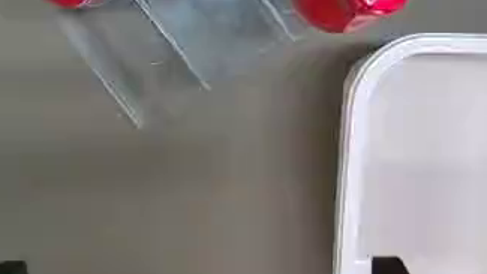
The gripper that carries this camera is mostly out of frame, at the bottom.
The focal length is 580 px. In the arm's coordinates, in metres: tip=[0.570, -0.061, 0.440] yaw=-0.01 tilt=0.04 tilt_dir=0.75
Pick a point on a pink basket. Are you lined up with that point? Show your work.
Pink basket: pixel (349, 192)
Spot straight below the gripper: (218, 75)
Error right in the picture ≈ 0.104 m
Error up in the picture ≈ -0.077 m
Picture right, in the arm's axes = (cos(yaw), sin(yaw)) = (cos(-0.01), sin(-0.01)) = (1.000, -0.010)
Picture up, in the arm's axes = (-sin(yaw), cos(yaw)) = (0.010, 1.000)
Move = error right * picture right + error up * picture up = 0.104 * (1.000, -0.010) + (-0.077) * (0.010, 1.000) = (0.103, -0.078) m
Target = tip + move = (0.570, -0.061) + (0.103, -0.078) = (0.673, -0.139) m
Distance to move = sqrt(0.103^2 + (-0.078)^2) = 0.129 m
Lined up (within 0.02 m)? 0.129 >= 0.02, so no
